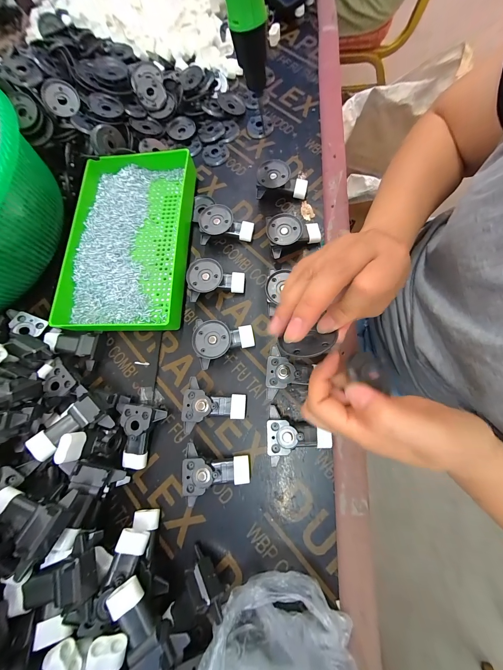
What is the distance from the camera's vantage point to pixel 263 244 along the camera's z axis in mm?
321

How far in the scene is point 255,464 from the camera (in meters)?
0.27

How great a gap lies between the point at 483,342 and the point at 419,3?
1.24 metres

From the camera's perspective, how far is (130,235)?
33.9 centimetres

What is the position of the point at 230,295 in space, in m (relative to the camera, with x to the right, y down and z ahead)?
(-0.026, -0.051, 0.314)

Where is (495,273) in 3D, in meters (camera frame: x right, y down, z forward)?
(0.189, -0.047, 0.178)

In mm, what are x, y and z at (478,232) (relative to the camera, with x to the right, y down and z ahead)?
(184, -83, 185)

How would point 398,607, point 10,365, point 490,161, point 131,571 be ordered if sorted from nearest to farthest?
point 490,161 < point 131,571 < point 10,365 < point 398,607

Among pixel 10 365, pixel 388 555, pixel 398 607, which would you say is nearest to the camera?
pixel 10 365

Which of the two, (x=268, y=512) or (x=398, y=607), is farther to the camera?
(x=398, y=607)

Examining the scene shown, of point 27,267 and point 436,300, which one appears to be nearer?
point 436,300

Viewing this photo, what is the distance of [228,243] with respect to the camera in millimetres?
329

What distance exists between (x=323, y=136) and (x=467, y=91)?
162mm

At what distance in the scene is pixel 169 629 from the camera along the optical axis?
0.695ft

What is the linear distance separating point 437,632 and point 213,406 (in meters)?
1.24

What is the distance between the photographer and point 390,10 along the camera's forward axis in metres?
0.72

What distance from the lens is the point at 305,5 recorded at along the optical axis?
40.8 centimetres

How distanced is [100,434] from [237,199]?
1.103ft

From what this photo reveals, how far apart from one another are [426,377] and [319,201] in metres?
0.27

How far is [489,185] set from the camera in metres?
0.18

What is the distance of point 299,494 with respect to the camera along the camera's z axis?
25.2cm

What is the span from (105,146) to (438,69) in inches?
29.86
